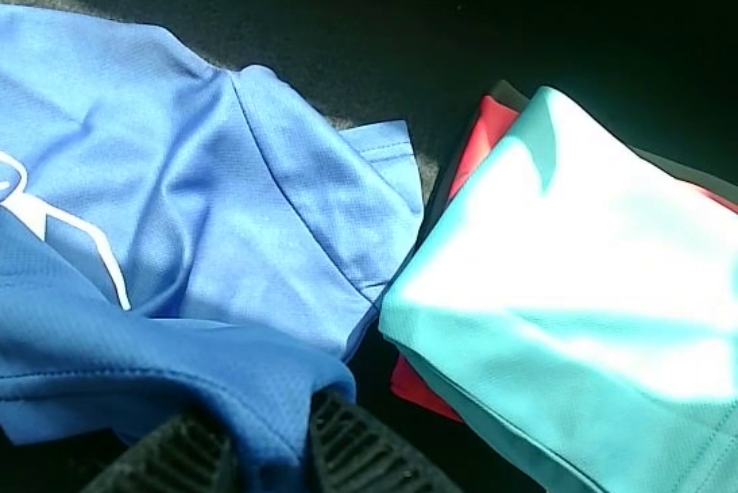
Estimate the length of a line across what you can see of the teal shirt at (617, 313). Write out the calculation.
Real span ≈ 14.6 cm
Endpoints: (513, 464), (702, 192)
Apparent span = √((702 − 513)² + (464 − 192)²) = 331 px
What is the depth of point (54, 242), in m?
0.262
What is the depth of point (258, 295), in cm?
28.6
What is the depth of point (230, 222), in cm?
28.4
